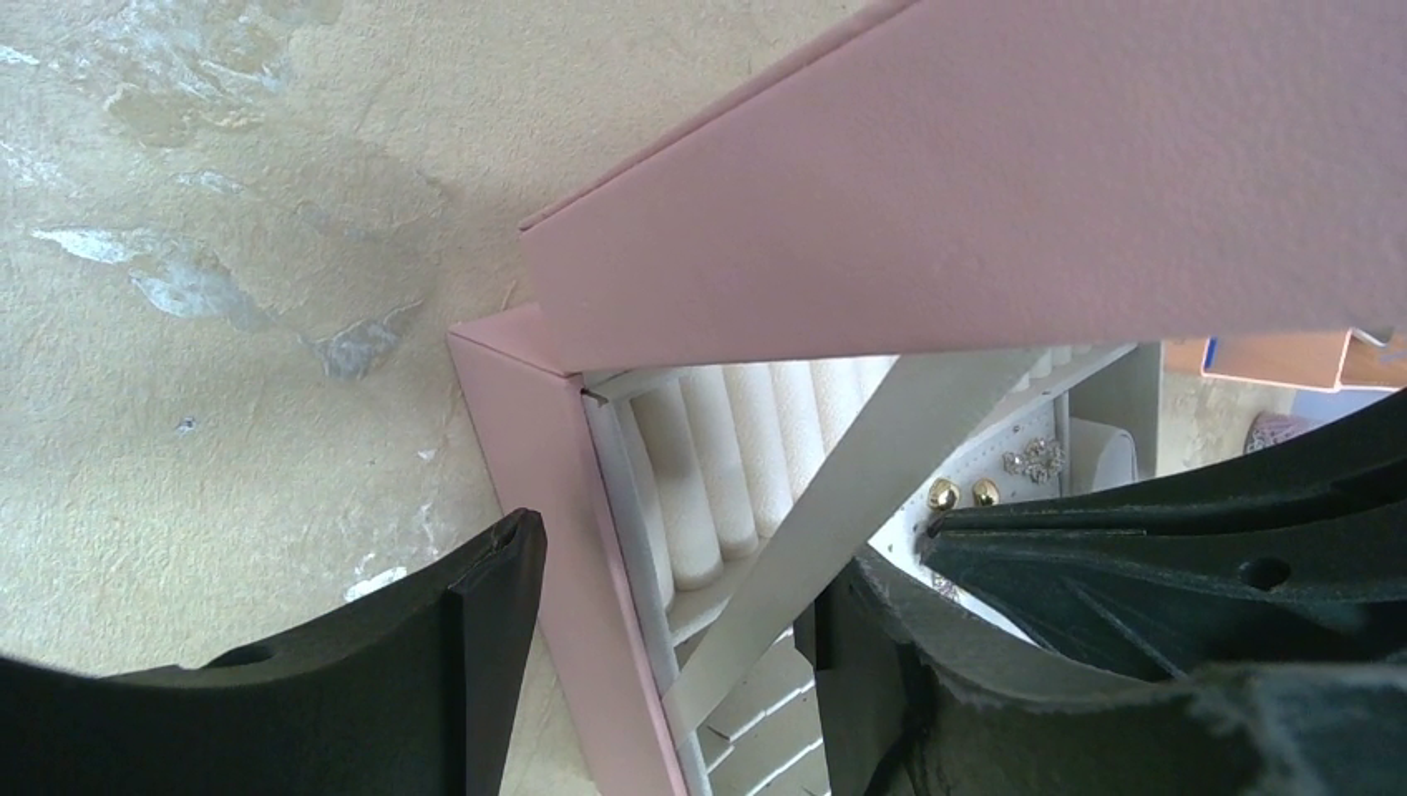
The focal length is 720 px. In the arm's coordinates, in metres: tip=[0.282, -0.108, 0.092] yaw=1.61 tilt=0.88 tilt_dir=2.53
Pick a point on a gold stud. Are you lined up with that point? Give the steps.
Gold stud: pixel (949, 498)
Spot straight below the gripper: (647, 510)
Error right in the picture ~ 0.105 m
Error up in the picture ~ -0.014 m
Picture right, in the arm's axes = (cos(yaw), sin(yaw)) = (cos(1.61), sin(1.61)) = (-0.039, 0.999)
Picture up, in the arm's axes = (-sin(yaw), cos(yaw)) = (-0.999, -0.039)
Move = error right * picture right + error up * picture up = 0.105 * (-0.039, 0.999) + (-0.014) * (-0.999, -0.039) = (0.010, 0.105) m
Goal = tip + move = (0.282, -0.108) + (0.010, 0.105) = (0.292, -0.003) m
Length of the move = sqrt(0.010**2 + 0.105**2) = 0.105 m
Lined up (within 0.02 m)? 0.105 >= 0.02, so no
